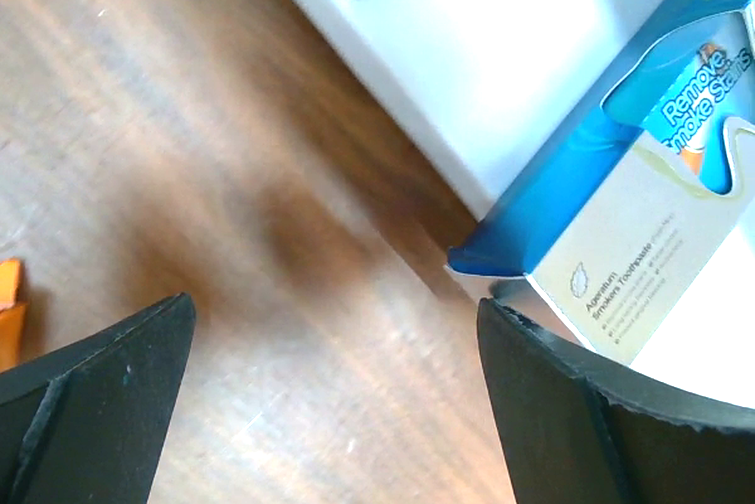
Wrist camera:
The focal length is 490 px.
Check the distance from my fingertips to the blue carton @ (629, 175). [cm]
9
